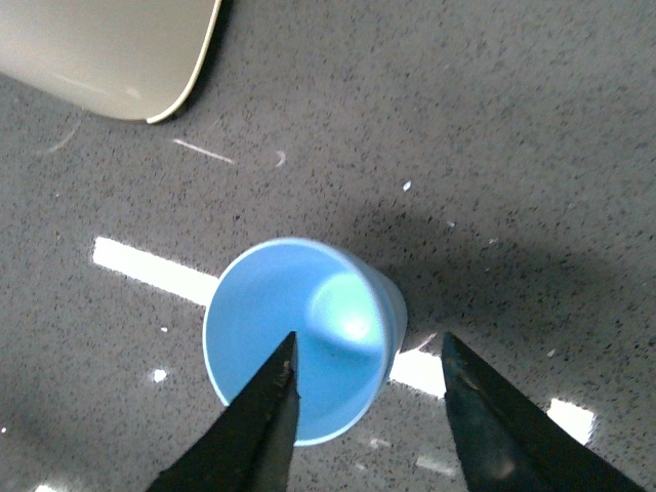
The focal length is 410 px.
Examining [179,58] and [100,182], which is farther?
[100,182]

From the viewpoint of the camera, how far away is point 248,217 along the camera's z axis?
0.920 ft

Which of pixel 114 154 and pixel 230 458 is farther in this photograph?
pixel 114 154

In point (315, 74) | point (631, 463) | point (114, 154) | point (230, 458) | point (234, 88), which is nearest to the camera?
point (230, 458)

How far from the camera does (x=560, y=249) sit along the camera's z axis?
0.209m

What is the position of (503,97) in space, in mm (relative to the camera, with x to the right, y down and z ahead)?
(97, -85, 225)

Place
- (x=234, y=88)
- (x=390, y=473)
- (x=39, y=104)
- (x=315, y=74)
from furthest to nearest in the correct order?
(x=39, y=104), (x=234, y=88), (x=315, y=74), (x=390, y=473)

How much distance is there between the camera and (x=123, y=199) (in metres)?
0.323

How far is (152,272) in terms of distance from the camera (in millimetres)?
306

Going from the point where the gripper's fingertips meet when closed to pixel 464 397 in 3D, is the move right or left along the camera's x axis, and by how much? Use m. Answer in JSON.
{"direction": "right", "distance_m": 0.021}

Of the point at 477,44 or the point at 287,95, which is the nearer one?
the point at 477,44

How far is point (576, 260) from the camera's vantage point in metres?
0.206

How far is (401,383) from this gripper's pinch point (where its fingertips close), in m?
0.148

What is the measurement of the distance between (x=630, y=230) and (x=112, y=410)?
36.0 centimetres

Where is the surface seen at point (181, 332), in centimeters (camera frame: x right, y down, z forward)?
(-10.5, 5.9, 29.2)

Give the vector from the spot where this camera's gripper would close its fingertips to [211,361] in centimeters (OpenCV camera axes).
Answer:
(-5.6, 2.3, 6.6)

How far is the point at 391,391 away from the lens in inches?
9.28

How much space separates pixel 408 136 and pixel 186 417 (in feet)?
0.791

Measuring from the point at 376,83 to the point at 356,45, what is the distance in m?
0.031

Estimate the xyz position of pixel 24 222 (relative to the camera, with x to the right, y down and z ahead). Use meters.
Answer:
(-0.276, -0.025, 0.366)

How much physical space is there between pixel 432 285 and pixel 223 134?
180mm

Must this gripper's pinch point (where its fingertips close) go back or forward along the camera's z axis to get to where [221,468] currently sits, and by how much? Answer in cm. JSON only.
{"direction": "back", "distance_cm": 4.1}

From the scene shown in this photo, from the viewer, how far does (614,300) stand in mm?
198

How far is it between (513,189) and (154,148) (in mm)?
258

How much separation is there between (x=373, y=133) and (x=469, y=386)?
0.198 meters

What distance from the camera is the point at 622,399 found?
19.4 cm

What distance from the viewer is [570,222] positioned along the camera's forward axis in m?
0.208
